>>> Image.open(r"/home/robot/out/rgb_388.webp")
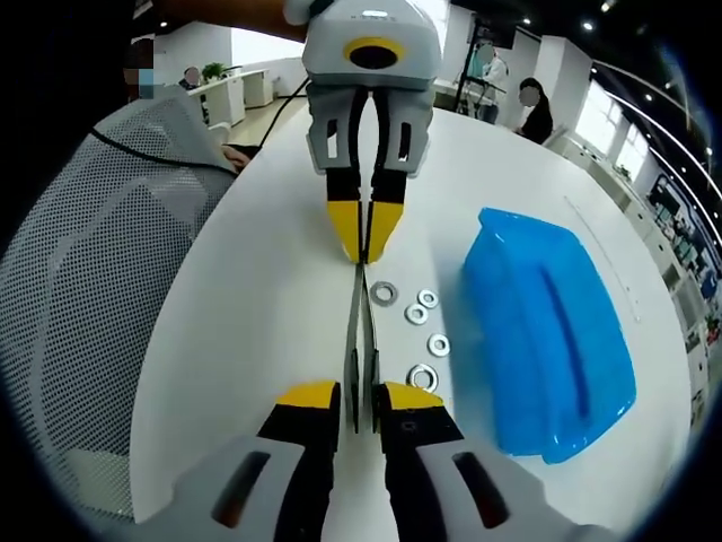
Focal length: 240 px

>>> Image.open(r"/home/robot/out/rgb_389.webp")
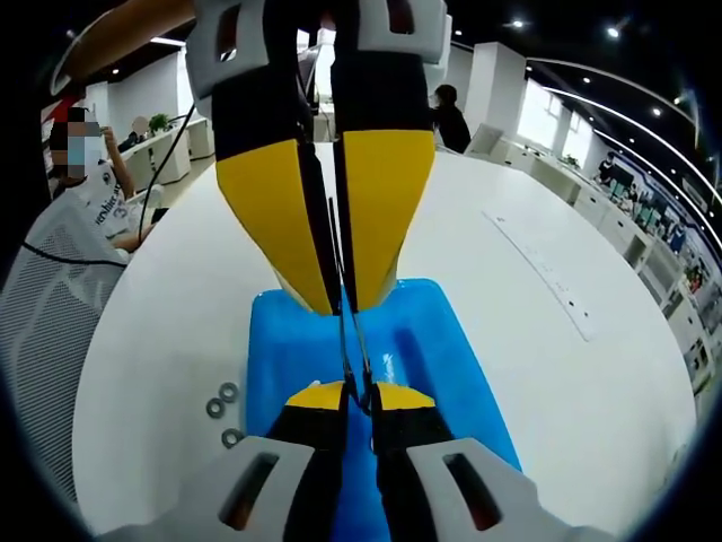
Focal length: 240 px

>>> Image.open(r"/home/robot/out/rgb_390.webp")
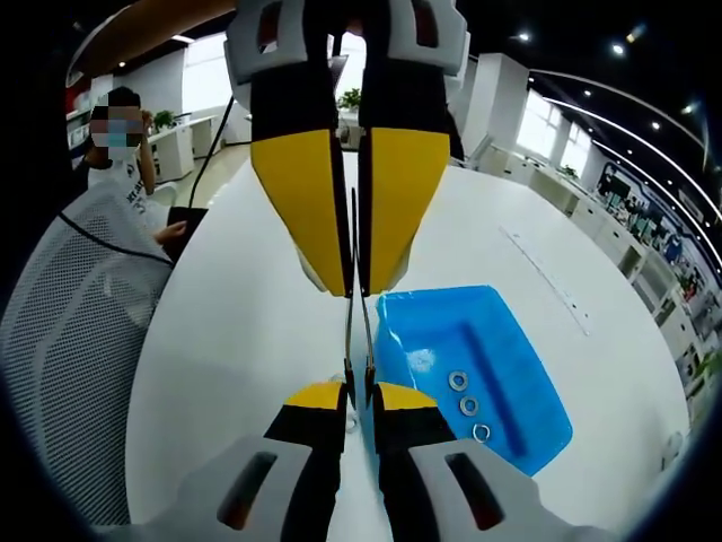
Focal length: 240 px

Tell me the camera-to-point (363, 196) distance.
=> Approximately 6.1 centimeters.
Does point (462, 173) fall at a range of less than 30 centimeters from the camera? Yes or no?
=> No.
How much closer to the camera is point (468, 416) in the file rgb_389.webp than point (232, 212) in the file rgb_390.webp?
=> 24.5 centimeters.
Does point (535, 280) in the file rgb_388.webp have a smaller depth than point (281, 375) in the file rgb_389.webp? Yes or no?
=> No.
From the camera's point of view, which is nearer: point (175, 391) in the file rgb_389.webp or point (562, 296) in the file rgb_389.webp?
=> Point (175, 391) in the file rgb_389.webp.
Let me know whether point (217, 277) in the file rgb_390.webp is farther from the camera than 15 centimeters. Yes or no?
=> Yes.
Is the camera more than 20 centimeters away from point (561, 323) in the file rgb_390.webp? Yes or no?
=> Yes.
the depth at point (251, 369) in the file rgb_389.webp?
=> Approximately 10.4 centimeters.
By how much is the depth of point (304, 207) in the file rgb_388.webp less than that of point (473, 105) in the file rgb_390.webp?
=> 284.4 centimeters.
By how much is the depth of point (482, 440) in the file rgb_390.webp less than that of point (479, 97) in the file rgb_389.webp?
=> 267.2 centimeters.
